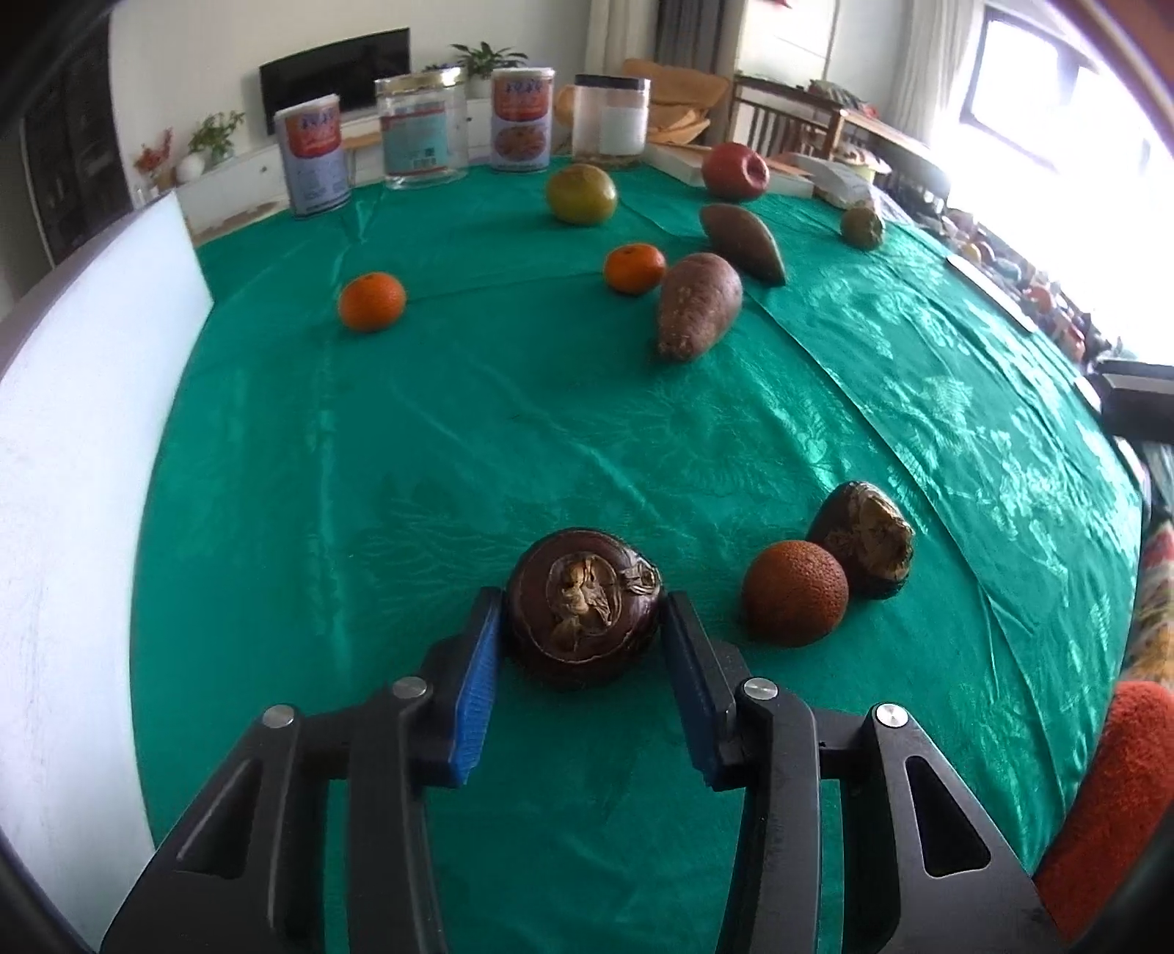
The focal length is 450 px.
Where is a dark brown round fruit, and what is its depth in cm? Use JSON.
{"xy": [582, 616], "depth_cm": 10.3}
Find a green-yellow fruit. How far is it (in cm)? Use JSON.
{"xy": [580, 194], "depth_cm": 26.9}
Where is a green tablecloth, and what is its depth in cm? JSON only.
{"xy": [513, 410], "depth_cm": 17.7}
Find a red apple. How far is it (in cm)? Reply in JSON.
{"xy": [734, 169], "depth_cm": 34.3}
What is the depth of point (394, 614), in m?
0.124
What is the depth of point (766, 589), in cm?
11.5
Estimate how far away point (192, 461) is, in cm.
15.0
